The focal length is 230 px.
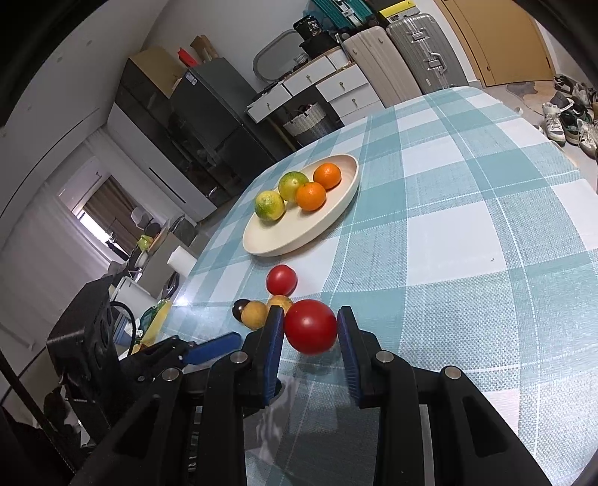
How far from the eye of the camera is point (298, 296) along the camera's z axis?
0.218 metres

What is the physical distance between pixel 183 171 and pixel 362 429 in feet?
9.890

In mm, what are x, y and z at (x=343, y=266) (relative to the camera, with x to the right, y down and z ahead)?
(30, 7, 207)

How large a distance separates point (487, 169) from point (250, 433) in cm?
32.0

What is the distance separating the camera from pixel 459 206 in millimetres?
163

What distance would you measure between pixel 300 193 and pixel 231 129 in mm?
1882

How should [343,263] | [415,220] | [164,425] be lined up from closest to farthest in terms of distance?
[164,425] → [415,220] → [343,263]

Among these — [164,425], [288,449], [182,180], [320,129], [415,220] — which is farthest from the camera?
[182,180]

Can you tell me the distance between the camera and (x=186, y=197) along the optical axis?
9.020ft

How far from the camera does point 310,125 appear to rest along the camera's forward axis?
1.522 metres

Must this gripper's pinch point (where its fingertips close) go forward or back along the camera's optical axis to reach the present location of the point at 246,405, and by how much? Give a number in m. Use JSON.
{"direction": "back", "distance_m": 0.067}

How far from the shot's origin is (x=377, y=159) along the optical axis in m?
0.301

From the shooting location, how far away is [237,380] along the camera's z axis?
67 millimetres

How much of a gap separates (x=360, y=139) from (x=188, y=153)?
2.492 meters

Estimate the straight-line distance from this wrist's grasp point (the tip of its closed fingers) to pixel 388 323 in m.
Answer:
0.055

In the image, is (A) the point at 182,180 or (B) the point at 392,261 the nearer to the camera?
(B) the point at 392,261

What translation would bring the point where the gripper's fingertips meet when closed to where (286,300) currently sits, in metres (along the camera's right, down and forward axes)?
(-0.022, -0.001, 0.068)

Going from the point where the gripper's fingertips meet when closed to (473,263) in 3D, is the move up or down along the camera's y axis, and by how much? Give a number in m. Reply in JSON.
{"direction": "up", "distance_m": 0.033}

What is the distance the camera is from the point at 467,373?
91 millimetres

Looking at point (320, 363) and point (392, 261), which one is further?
point (392, 261)

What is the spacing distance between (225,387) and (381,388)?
50 millimetres

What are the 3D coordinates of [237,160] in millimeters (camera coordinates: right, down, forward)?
(-695, -949, 1987)

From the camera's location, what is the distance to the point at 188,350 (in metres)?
0.177

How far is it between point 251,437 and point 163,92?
105.83 inches

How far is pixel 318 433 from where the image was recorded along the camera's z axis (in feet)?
0.387

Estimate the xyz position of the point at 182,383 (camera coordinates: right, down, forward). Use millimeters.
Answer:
(-44, 43, 61)

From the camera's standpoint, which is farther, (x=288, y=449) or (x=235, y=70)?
(x=235, y=70)
